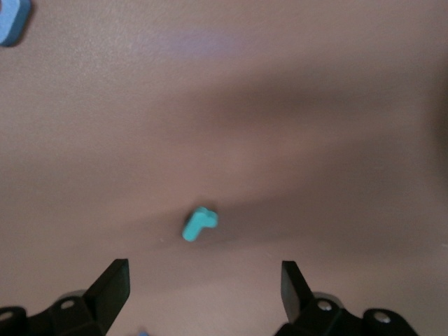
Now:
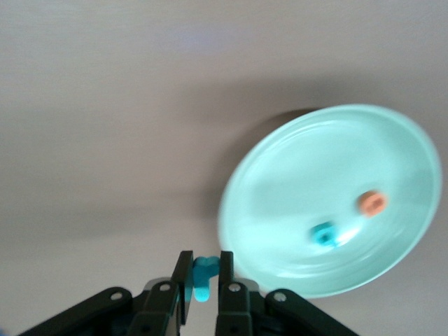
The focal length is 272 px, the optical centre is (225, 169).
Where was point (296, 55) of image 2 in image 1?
out of view
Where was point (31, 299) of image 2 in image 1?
[187, 292]
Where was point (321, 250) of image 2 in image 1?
out of view
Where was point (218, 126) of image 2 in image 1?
out of view
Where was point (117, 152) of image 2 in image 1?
[317, 41]
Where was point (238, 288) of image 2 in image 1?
on the gripper
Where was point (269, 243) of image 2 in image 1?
out of view
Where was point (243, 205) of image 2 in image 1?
out of view
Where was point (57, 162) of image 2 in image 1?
[230, 72]
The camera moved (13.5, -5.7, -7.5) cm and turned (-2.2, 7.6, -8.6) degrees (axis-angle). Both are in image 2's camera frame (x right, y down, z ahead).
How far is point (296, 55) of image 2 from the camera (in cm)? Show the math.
Match in image 1: out of view, so can't triangulate
Depth by eye ≈ 21.1 cm
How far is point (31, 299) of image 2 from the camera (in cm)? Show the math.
Match in image 1: (187, 292)
Lens distortion: small
Corrected for the turn = (187, 292) rotated by (2.2, -7.6, 8.6) degrees = (133, 274)
Shift in x = 133 − 31 = 102 px
Pixels from centre = 133 − 225 = -92 px
Depth = (focal length × move right − pixels from centre × move ahead) / shift = (272 × 13.5 − (-92) × (-7.5)) / 102 = (3672 − 690) / 102 = 2982 / 102 = 29.2 cm
